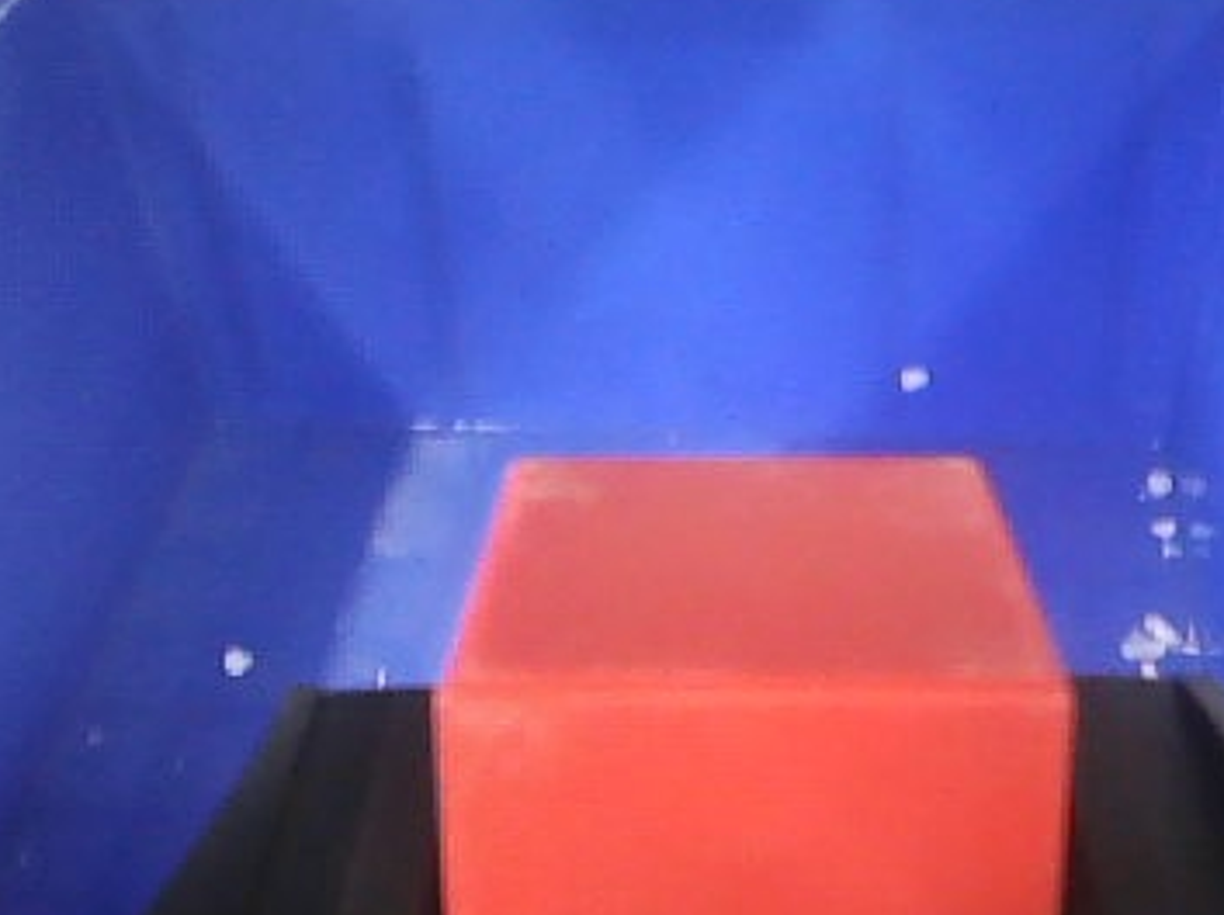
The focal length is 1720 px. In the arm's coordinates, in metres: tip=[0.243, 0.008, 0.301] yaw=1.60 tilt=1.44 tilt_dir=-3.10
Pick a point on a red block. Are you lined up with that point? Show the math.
Red block: at (757, 823)
Going straight down, the gripper lands at: (741, 761)
Offset right in the picture ≈ 0.001 m
Offset up in the picture ≈ -0.019 m
Picture right, in the arm's axes = (cos(yaw), sin(yaw)) = (cos(1.60), sin(1.60)) = (-0.029, 1.000)
Picture up, in the arm's axes = (-sin(yaw), cos(yaw)) = (-1.000, -0.029)
Move = offset right × picture right + offset up × picture up = 0.001 × (-0.029, 1.000) + (-0.019) × (-1.000, -0.029) = (0.019, 0.002) m
Target = tip + move = (0.243, 0.008) + (0.019, 0.002) = (0.262, 0.010) m
Length of the move = √(0.019² + 0.002²) = 0.019 m
Lined up (within 0.02 m)? 0.019 < 0.02, so yes
